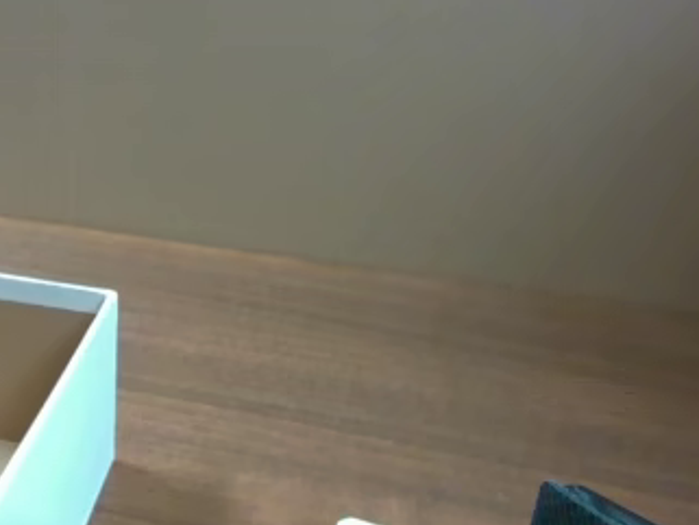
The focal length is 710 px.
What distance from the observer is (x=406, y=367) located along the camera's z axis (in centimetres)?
50.3

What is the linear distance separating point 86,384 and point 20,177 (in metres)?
0.392

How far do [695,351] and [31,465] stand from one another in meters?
0.523

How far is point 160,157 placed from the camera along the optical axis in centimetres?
59.7

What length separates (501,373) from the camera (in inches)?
20.33

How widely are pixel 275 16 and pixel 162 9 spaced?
9.1cm

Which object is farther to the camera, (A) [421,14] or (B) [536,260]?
(B) [536,260]

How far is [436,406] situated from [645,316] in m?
0.261

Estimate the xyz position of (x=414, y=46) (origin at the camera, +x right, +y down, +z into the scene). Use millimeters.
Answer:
(48, -167, 564)

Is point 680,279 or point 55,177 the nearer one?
point 55,177

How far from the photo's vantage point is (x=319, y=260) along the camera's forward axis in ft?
2.093

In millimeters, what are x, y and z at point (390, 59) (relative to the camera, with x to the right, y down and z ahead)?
(30, -159, 567)

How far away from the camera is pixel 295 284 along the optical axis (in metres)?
0.590

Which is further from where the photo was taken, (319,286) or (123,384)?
(319,286)

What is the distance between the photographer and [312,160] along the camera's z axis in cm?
60.1

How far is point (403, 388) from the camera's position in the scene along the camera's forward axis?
47.7cm

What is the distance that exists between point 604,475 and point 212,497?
0.739 ft

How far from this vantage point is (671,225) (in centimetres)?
63.3

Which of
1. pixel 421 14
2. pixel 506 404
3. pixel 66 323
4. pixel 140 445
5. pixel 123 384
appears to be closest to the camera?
pixel 66 323

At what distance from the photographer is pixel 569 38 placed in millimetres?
565

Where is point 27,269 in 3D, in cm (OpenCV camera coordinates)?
(-25.9, 0.5, 53.5)

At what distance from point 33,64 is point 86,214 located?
0.461 ft

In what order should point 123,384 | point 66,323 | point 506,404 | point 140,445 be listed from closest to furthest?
point 66,323 < point 140,445 < point 123,384 < point 506,404
